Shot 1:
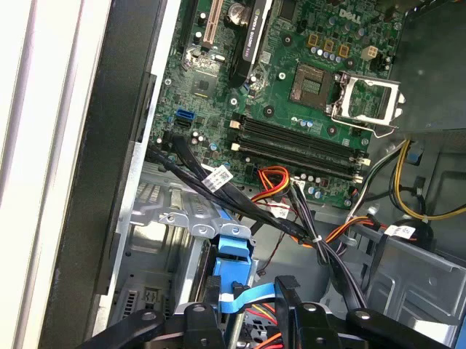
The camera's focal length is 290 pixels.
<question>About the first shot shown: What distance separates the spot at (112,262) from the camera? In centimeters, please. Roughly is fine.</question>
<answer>14</answer>
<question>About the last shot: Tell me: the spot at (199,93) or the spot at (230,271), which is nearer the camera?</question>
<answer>spot at (230,271)</answer>
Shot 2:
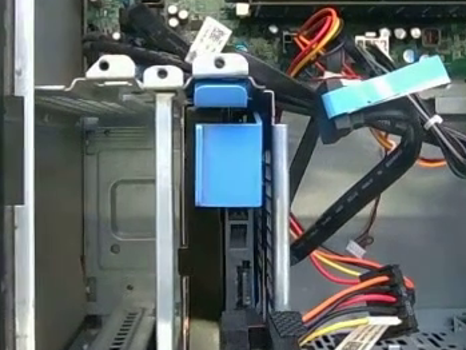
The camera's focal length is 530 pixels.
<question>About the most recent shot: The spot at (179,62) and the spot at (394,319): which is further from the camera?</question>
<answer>spot at (179,62)</answer>
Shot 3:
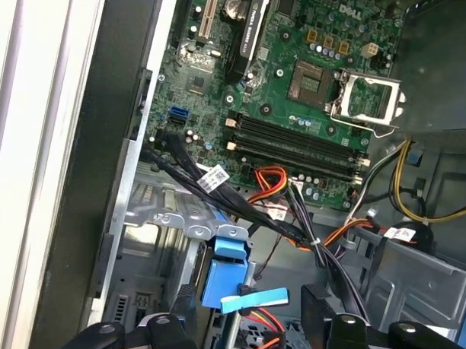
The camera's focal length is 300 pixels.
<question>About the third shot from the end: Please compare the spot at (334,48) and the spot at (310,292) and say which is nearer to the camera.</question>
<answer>spot at (334,48)</answer>
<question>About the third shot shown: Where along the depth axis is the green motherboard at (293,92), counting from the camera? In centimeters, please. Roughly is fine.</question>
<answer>31</answer>
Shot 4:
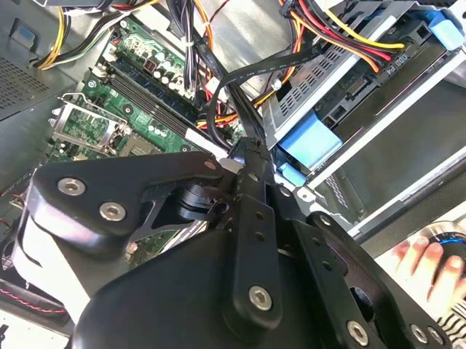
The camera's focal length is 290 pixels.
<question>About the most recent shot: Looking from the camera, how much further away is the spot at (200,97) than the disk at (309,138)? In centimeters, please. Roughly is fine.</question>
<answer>9</answer>
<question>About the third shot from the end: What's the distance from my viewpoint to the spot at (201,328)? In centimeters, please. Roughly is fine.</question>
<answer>17</answer>
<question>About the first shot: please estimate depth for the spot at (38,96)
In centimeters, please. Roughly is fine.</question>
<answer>27</answer>
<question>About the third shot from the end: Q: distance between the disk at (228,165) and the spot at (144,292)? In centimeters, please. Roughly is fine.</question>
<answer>18</answer>
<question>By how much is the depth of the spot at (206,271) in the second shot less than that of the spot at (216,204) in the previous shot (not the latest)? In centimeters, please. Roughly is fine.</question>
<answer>6</answer>
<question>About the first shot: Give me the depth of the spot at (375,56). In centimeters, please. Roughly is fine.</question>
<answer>31</answer>
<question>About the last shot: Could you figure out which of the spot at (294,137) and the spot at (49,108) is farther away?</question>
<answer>spot at (49,108)</answer>
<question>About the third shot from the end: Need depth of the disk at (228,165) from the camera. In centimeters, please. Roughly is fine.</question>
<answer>17</answer>
